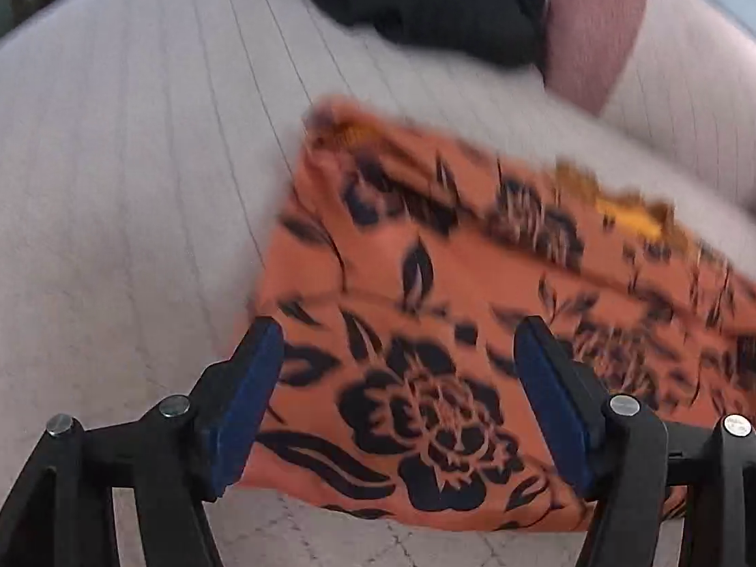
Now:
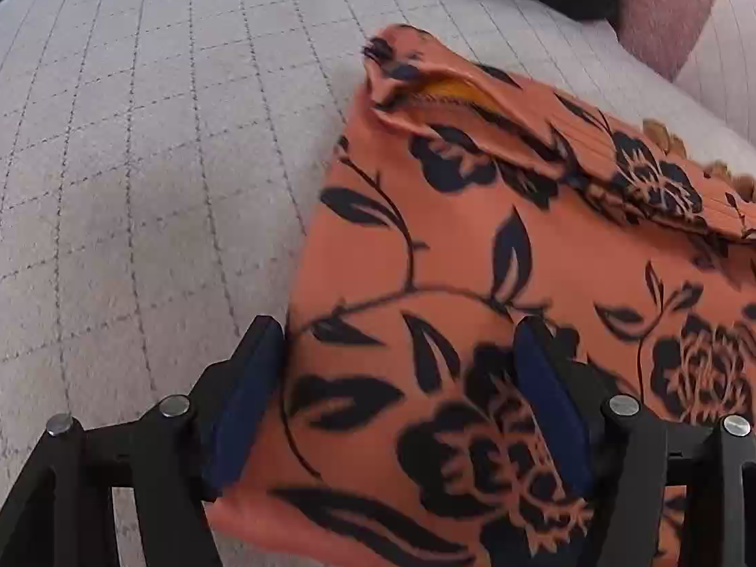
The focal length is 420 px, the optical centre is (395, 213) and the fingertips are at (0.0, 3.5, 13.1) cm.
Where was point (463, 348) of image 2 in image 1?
[382, 334]
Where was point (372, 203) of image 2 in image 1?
[313, 230]
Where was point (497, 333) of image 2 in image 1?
[409, 326]
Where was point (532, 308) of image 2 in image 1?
[435, 309]
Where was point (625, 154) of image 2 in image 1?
[509, 196]
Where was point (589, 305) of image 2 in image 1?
[486, 308]
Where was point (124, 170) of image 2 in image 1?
[115, 214]
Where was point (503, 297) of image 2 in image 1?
[412, 300]
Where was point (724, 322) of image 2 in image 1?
[621, 324]
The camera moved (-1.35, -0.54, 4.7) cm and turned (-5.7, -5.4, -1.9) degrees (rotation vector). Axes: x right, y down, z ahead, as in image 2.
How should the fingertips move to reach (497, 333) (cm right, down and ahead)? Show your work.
In image 1: (409, 326)
Lens distortion: too large to triangulate
Depth ~ 12.0 cm
Right of the camera ~ 3.1 cm
Down from the camera ~ 3.6 cm
Offset = (right, down, depth) - fingertips = (3.1, 3.6, 12.0) - (0.0, 3.5, 13.1) = (3.1, 0.1, -1.1) cm
Between the fingers? maybe
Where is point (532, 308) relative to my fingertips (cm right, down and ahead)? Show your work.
In image 1: (435, 309)
Lens distortion: too large to triangulate
Depth ~ 13.0 cm
Right of the camera ~ 4.5 cm
Down from the camera ~ 3.1 cm
Offset = (right, down, depth) - fingertips = (4.5, 3.1, 13.0) - (0.0, 3.5, 13.1) = (4.5, -0.4, -0.1) cm
Between the fingers? maybe
